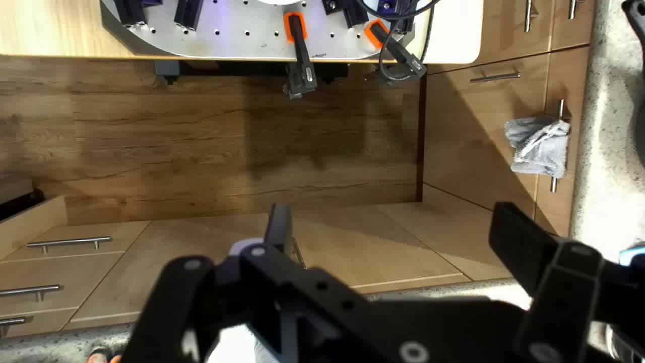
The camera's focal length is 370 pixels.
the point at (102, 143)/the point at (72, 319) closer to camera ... point at (72, 319)
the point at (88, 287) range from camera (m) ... 0.80
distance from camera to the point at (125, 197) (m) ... 1.38
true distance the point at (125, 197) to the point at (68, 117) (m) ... 0.33
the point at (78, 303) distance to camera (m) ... 0.73
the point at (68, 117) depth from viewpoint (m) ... 1.29
